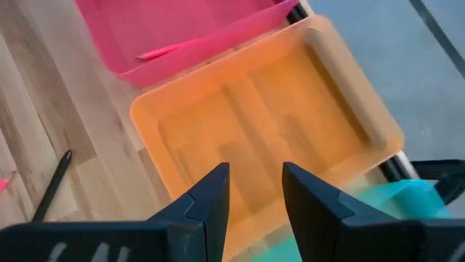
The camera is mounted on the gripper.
Q1. is the orange bin seen at x=276, y=109 left of the jaws
Format: JSON
A1. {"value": false}

Q2. Guess how far the orange bin seen at x=276, y=109 is from the lens. Report lengths in mm. Format: JSON
A2. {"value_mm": 326}

